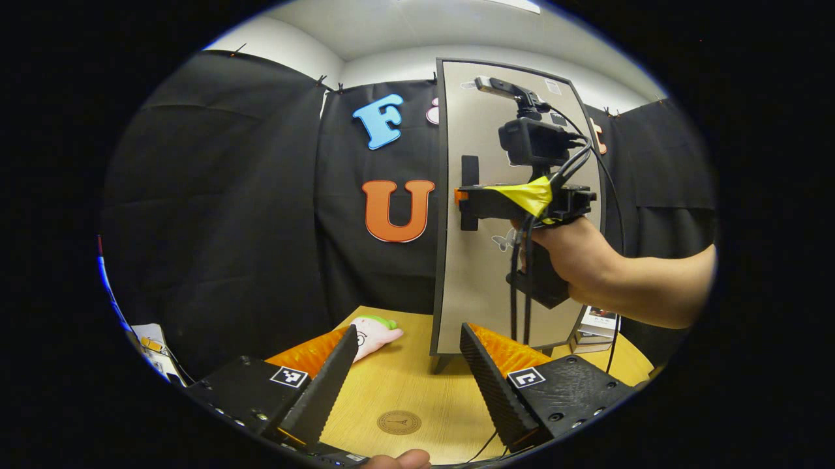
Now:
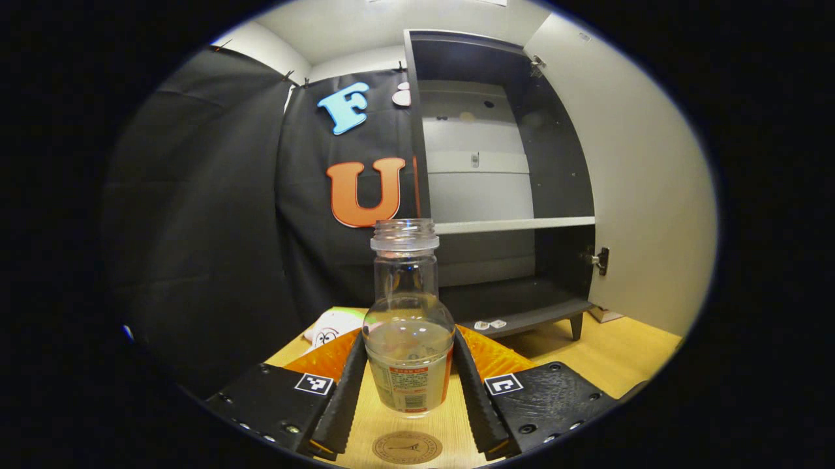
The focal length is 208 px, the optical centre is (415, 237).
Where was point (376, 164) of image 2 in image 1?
[407, 185]
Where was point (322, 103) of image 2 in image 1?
[357, 114]
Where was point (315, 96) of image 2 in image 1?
[350, 104]
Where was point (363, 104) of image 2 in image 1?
[397, 119]
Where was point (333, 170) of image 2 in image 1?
[367, 187]
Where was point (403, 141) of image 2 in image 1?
[434, 162]
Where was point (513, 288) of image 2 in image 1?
hidden
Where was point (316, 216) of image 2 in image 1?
[352, 227]
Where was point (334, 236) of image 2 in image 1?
[367, 246]
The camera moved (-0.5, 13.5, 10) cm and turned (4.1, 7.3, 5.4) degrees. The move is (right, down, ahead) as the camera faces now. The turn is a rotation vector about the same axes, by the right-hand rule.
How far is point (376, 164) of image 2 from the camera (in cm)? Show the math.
Same point in image 1: (407, 185)
Lens distortion: too large to triangulate
Depth by eye: about 71.6 cm
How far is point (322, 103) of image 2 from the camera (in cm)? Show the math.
Same point in image 1: (357, 114)
Lens distortion: too large to triangulate
Depth by eye: about 73.1 cm
